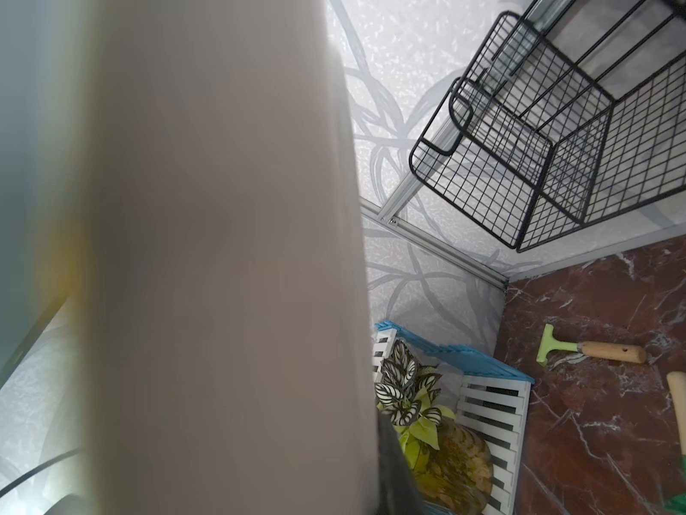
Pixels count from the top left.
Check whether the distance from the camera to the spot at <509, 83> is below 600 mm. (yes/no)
yes
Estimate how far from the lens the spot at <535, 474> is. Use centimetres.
47.8 cm
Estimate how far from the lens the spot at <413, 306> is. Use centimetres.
77.5 cm
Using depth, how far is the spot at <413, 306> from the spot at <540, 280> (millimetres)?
307 mm
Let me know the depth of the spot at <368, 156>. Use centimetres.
64.1 cm
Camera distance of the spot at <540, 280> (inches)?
25.8 in
